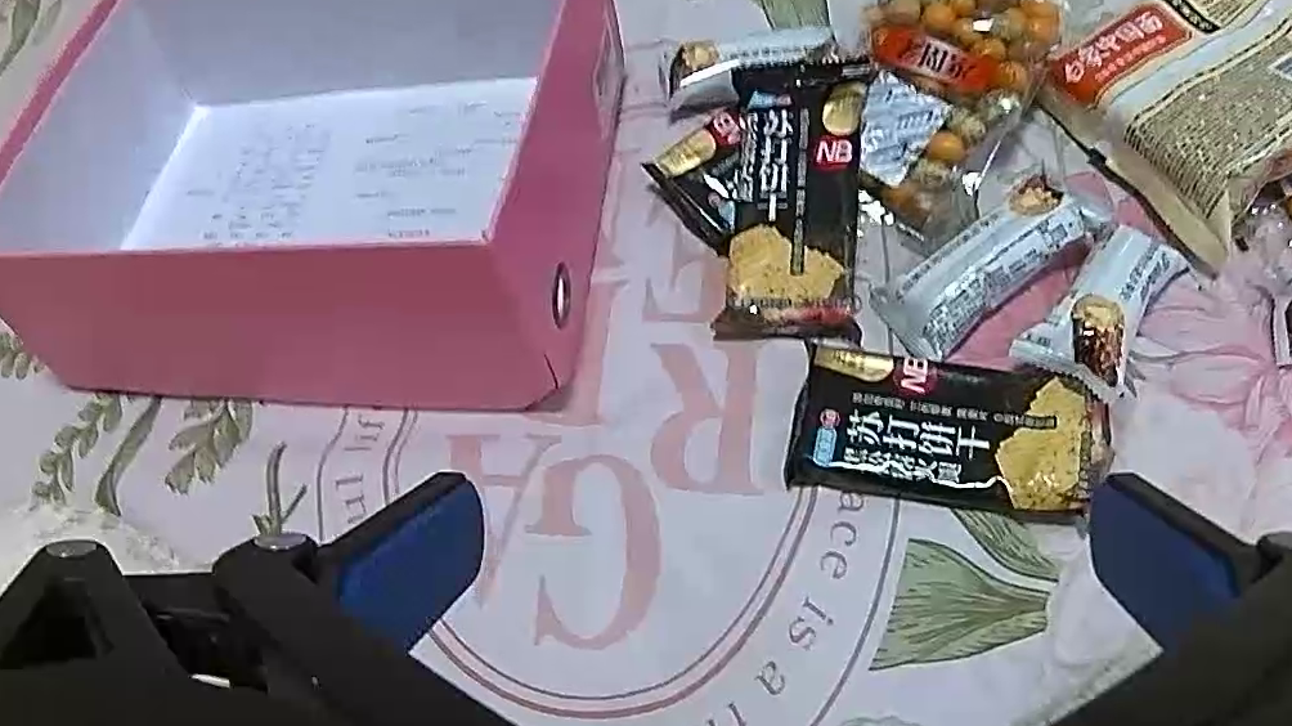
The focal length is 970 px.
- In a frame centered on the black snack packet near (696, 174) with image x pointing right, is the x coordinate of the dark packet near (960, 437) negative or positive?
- positive
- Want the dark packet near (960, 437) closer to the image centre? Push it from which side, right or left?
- right
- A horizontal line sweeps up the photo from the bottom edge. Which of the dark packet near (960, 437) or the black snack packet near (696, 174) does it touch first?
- the dark packet
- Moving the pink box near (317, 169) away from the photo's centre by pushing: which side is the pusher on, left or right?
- right
